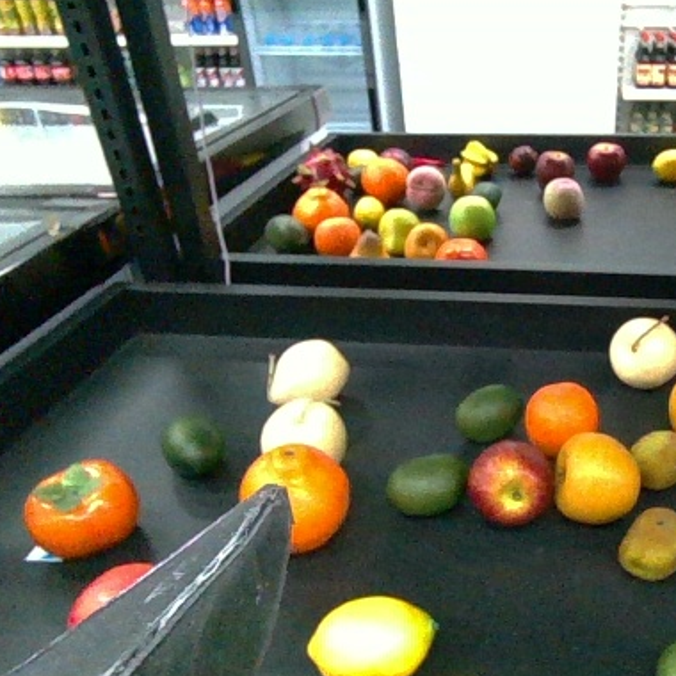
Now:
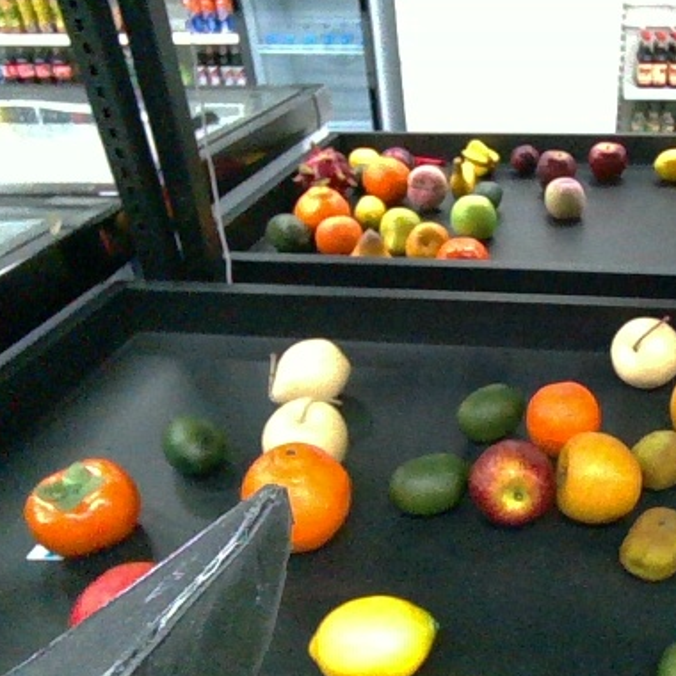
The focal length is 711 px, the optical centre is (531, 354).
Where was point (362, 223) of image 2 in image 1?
[360, 224]
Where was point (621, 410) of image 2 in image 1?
[619, 410]
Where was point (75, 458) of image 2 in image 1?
[74, 459]
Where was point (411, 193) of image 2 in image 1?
[410, 193]
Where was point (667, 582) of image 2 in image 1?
[666, 582]
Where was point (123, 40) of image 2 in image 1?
[121, 41]
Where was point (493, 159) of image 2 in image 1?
[492, 159]
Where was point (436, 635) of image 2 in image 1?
[435, 636]
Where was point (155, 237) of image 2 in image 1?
[154, 239]
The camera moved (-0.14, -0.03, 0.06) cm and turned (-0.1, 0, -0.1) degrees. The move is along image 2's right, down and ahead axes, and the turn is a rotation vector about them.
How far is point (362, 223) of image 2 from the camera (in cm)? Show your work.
Same point in image 1: (360, 224)
Lens distortion: small
Without the rotation = (360, 224) rotated by (0.1, 0, 0.1) degrees = (360, 222)
Shift in x = 360 - 362 = -2 px, too small to triangulate
Depth by eye ≈ 139.2 cm
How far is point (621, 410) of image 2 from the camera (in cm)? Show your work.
Same point in image 1: (619, 410)
Lens distortion: small
Without the rotation = (619, 410) rotated by (0.1, 0, 0.1) degrees = (619, 409)
Shift in x = 619 - 621 = -2 px, too small to triangulate
Depth by eye ≈ 84.5 cm
